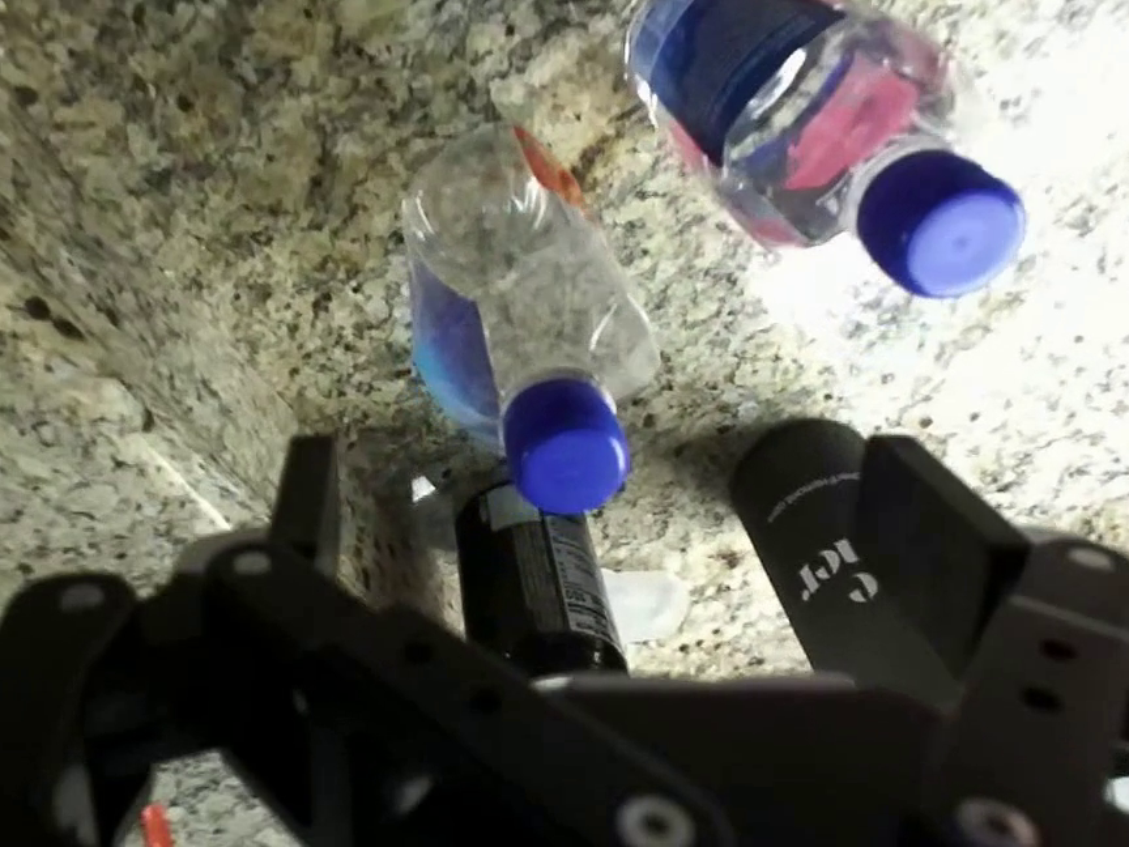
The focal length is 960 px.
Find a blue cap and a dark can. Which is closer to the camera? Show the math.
Blue cap: pixel (566, 443), depth ~ 23.4 cm
Dark can: pixel (531, 581), depth ~ 40.5 cm
Compare the depths: 23.4 < 40.5
Answer: blue cap
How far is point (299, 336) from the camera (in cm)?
42.0
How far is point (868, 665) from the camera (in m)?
0.356
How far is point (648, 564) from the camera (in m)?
0.506
